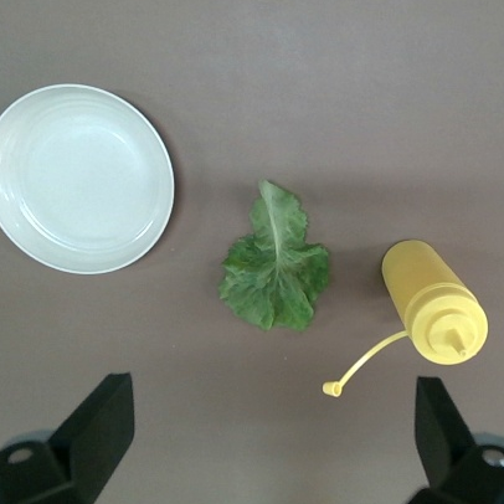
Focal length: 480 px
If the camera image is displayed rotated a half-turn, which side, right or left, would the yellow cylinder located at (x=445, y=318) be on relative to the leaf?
left
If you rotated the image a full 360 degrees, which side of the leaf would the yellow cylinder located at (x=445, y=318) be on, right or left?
right
